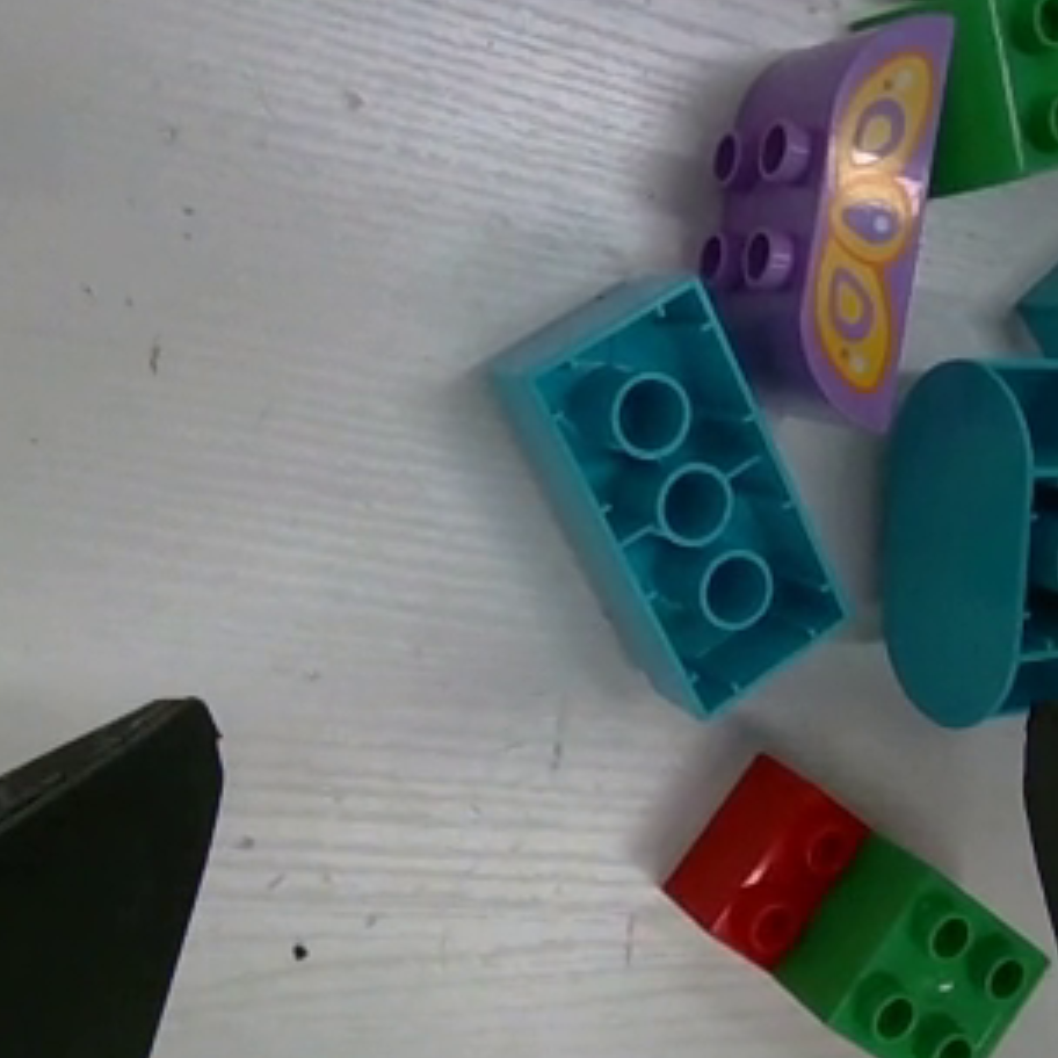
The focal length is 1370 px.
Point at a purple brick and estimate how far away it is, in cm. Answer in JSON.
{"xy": [830, 151], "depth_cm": 19.9}
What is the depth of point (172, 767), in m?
0.139
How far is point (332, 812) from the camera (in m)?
0.219
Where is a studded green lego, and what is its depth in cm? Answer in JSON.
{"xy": [1052, 74], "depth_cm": 22.9}
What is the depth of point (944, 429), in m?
0.230
